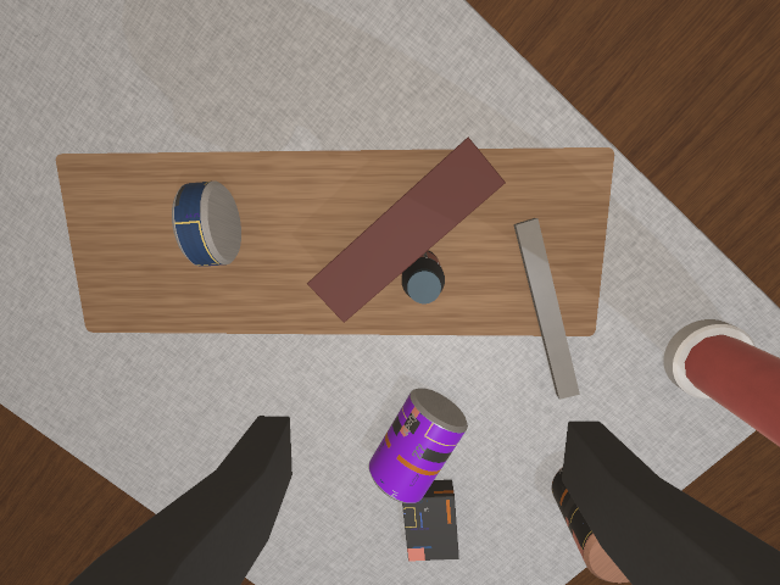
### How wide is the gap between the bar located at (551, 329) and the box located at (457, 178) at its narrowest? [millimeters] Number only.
55

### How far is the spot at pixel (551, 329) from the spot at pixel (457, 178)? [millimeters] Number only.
230

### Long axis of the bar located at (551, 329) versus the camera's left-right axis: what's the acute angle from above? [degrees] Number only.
72

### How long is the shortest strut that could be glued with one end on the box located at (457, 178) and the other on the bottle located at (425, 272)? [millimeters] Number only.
4

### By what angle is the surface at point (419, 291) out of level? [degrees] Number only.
0

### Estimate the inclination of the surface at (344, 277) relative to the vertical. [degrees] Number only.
90

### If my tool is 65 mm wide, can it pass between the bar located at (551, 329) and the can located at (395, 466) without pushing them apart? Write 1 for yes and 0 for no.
1

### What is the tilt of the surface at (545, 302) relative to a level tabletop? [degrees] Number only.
0

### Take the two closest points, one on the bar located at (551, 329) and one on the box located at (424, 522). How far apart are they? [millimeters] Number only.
170

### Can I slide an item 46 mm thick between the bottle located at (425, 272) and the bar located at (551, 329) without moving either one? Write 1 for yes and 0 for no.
1

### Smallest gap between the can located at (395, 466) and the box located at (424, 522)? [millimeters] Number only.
12

